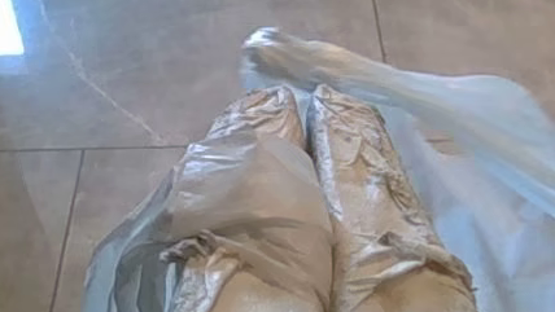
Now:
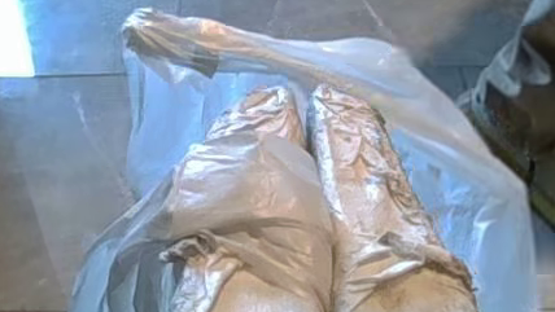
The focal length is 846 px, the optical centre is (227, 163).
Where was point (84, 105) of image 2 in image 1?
[45, 3]
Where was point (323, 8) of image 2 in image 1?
out of view
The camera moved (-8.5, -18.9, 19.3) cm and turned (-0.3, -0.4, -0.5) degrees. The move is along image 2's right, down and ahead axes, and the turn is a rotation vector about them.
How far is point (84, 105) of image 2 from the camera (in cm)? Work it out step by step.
Same point in image 1: (45, 3)
Lens distortion: small
With the camera's turn undone = (45, 3) rotated by (0.3, 0.4, 0.5) degrees = (52, -3)
Parallax in y = -3 - 105 = -108 px
Pixels from centre = -3 - 163 = -166 px
Depth = (focal length * move down - pixels from centre * move ahead) / parallax = (846 * (-18.9) - (-166) * 19.3) / (-108) = (-15989.4 - (-3203.8)) / (-108) = -12785.6 / (-108) = 118.4 cm
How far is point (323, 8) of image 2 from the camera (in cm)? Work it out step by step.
Same point in image 1: out of view, so can't triangulate
Estimated depth ≈ 130.4 cm
